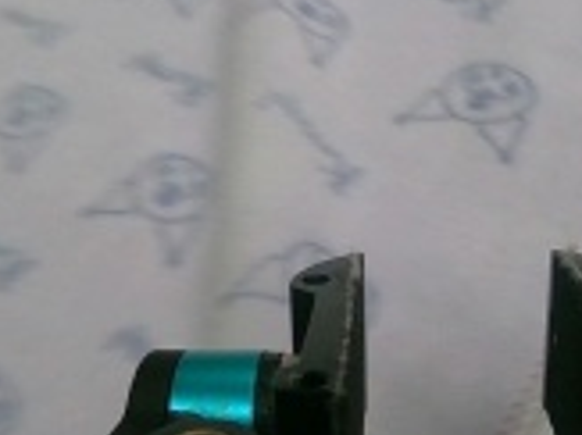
**Report the depth value at the spot at pixel column 476, row 123. In centimetres, please. Leave out the unit.**
16.9

**depth of the spot at pixel column 348, row 30
In centimetres, please. Leave out the unit.**
19.9

**Is the distance from the camera to the spot at pixel column 330, row 408 greater than the distance to the spot at pixel column 19, row 83?**
no

**Can you tell how far the spot at pixel column 76, row 322 is from the camera (centimetres)? Leave out the unit.**
16.1

**Report the depth value at the spot at pixel column 126, row 336. In centimetres, please. Leave out the unit.**
15.6

**Q: distance between the spot at pixel column 330, row 408 and the spot at pixel column 348, row 30 (centimetres)? Leave out the unit.**
14.4

